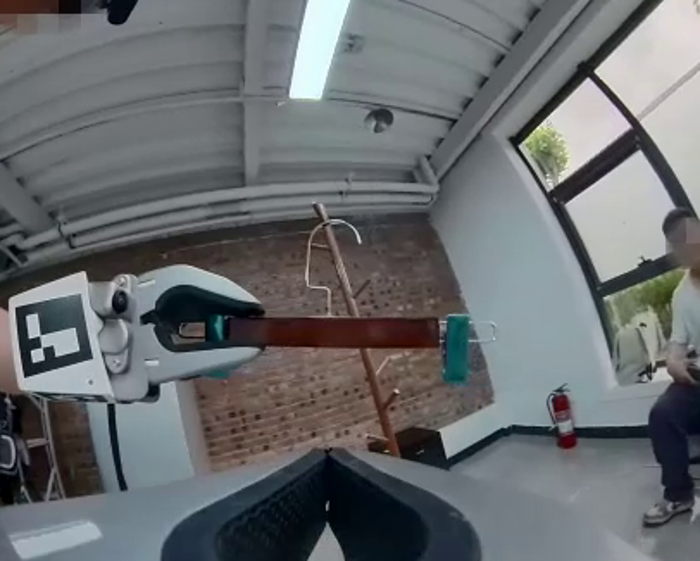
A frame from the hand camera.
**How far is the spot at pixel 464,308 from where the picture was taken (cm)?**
The spot at pixel 464,308 sits about 256.6 cm away.

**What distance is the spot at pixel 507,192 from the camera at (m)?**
The depth is 2.029 m.

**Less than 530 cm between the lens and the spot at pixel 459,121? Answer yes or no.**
yes

